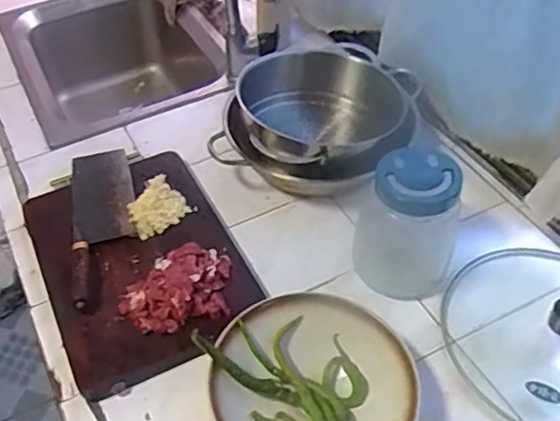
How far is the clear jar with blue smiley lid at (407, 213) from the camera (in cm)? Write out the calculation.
Endpoints: (435, 147), (385, 295)
Physical span ≈ 19.1 cm
Apparent span = √((435 - 385)² + (295 - 147)²) = 156 px
Focal length ≈ 610 px
Depth = focal length × physical span / apparent span = 610 × 19.1 / 156 = 74.7 cm
